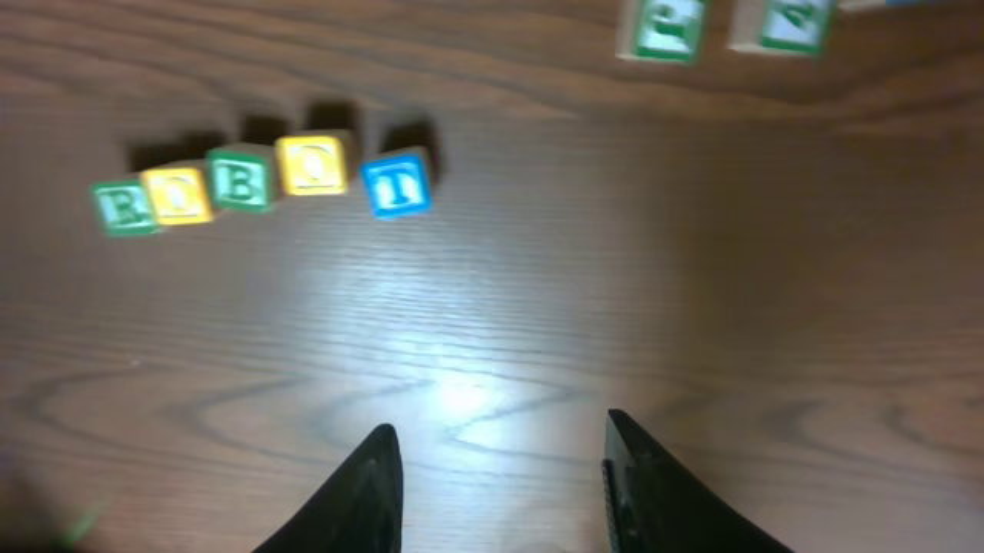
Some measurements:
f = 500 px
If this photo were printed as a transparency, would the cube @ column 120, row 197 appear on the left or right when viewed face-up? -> left
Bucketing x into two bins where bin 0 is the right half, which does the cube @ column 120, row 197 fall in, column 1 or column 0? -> column 1
